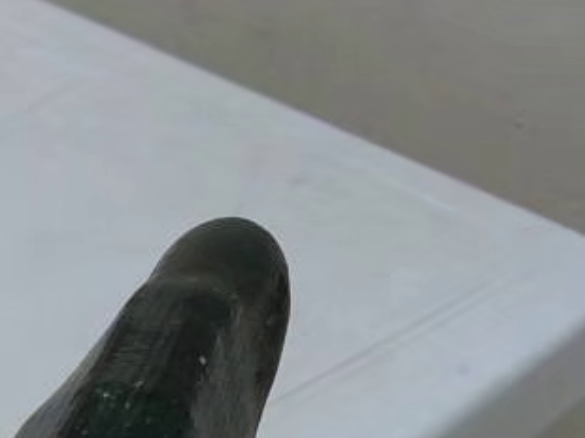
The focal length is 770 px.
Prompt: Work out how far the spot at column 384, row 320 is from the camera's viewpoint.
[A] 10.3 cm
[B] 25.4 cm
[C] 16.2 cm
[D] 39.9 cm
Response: B

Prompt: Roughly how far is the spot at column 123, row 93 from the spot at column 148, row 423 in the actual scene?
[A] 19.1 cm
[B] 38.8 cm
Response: B

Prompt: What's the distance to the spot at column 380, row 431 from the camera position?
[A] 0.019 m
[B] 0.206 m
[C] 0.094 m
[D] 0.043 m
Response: B

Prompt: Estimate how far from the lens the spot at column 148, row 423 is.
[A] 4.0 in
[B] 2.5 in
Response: B

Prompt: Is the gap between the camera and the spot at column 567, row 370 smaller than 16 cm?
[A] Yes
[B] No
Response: B

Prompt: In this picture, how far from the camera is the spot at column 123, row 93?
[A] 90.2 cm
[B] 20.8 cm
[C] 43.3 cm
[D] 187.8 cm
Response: C

